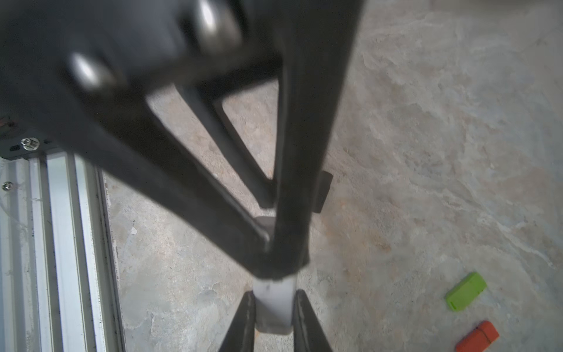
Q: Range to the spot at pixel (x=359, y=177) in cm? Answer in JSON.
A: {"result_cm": 27.9}
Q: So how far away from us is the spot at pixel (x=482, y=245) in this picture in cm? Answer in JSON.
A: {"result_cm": 26.9}
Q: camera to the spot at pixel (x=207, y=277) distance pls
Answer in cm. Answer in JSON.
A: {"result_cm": 23.2}
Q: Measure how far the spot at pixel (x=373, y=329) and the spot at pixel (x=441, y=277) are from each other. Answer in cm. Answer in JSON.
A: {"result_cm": 11.2}
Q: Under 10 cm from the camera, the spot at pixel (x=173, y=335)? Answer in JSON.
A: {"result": false}
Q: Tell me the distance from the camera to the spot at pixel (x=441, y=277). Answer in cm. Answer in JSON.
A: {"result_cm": 25.5}
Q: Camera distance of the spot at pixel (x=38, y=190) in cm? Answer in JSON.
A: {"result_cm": 23.6}
